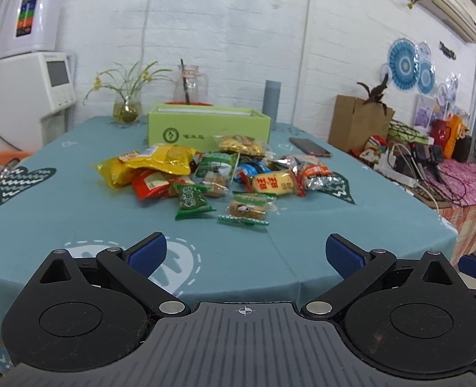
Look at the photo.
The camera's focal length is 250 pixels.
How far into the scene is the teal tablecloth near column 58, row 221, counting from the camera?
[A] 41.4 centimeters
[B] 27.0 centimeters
[B] 27.0 centimeters
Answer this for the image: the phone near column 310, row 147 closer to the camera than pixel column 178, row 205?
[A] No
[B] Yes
[A] No
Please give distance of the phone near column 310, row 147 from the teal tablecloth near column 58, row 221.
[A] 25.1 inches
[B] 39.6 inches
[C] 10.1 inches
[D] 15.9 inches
[A] 25.1 inches
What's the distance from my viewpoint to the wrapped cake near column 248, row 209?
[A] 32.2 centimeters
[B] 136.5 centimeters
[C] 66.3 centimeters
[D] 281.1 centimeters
[A] 32.2 centimeters
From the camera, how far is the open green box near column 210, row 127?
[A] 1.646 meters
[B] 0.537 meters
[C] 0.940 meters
[B] 0.537 meters
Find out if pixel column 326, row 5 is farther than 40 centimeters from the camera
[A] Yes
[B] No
[A] Yes
